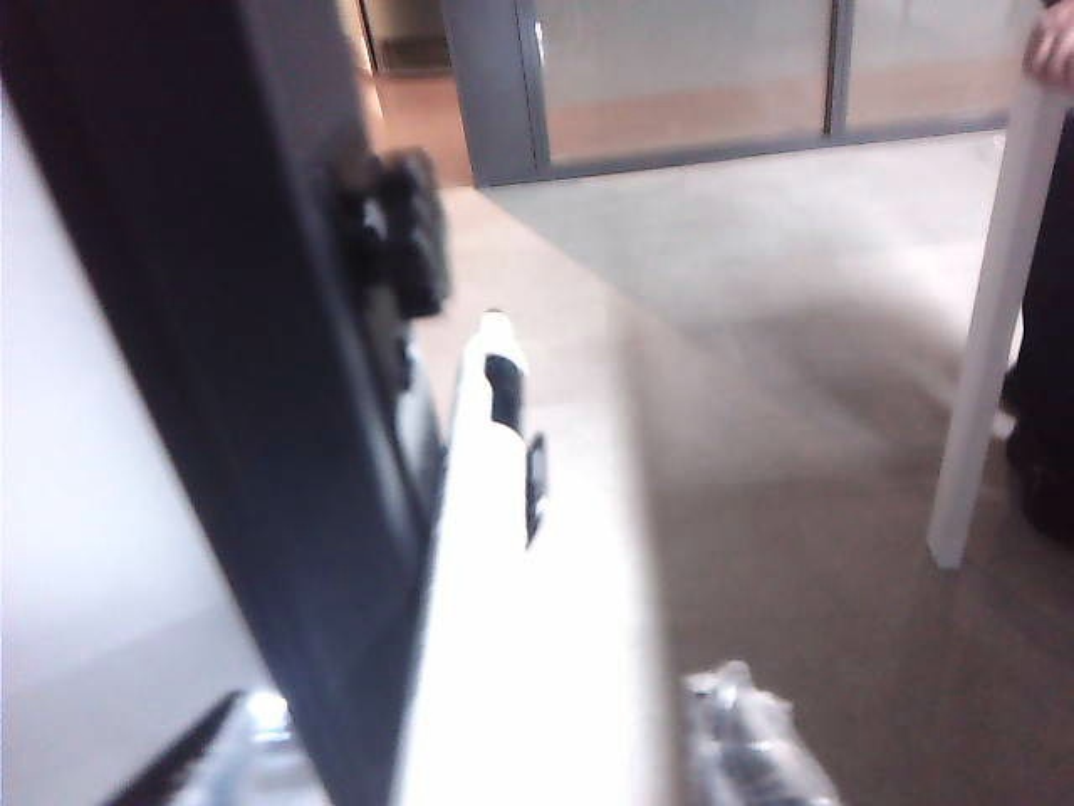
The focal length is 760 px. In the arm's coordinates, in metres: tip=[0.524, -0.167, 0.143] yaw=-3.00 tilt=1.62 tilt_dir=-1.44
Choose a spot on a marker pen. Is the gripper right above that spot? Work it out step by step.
Marker pen: at (505, 378)
Spot straight below the gripper: (476, 700)
Gap right in the image ≈ -0.001 m
Gap up in the image ≈ 0.082 m
Image right, in the arm's axes = (cos(yaw), sin(yaw)) = (cos(-3.00), sin(-3.00)) = (-0.990, -0.141)
Image up, in the arm's axes = (-sin(yaw), cos(yaw)) = (0.141, -0.990)
Move = gap right × image right + gap up × image up = -0.001 × (-0.990, -0.141) + 0.082 × (0.141, -0.990) = (0.013, -0.081) m
New position = tip + move = (0.524, -0.167) + (0.013, -0.081) = (0.537, -0.248) m
Distance to move = √(0.013² + (-0.081)²) = 0.082 m
Lined up (within 0.02 m)? 0.082 ≥ 0.02, so no
